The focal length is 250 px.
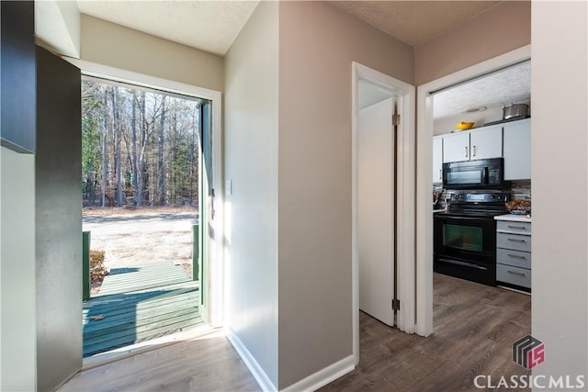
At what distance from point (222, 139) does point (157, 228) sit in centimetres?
109

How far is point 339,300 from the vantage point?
5.49ft

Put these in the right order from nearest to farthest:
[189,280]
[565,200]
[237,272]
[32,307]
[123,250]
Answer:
[565,200] < [32,307] < [237,272] < [123,250] < [189,280]

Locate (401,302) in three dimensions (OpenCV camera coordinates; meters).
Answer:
(0.94, 0.93, 2.18)

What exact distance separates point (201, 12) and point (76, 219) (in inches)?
65.4

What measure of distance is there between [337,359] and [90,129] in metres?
2.54

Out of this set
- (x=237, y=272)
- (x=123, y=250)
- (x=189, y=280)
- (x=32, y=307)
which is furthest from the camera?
(x=189, y=280)

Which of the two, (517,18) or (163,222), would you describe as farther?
(163,222)

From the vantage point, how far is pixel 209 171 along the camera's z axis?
2338mm

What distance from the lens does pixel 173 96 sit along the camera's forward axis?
7.27ft

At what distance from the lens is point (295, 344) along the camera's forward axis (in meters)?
1.50

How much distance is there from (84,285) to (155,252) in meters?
0.81

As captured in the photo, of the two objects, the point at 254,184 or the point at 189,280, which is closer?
the point at 254,184

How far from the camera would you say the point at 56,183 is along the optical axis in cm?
156

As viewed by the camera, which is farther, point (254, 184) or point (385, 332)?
point (385, 332)

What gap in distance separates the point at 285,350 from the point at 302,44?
181 cm

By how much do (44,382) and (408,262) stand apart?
2.59 meters

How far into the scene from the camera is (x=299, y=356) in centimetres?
151

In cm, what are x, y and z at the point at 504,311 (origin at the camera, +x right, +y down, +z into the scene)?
(216, 118, 255)

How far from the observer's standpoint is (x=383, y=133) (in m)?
2.26

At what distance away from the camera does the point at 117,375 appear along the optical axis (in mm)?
1709

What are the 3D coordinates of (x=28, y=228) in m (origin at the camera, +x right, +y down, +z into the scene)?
(-1.47, 0.18, 1.38)

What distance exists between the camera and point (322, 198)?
159cm
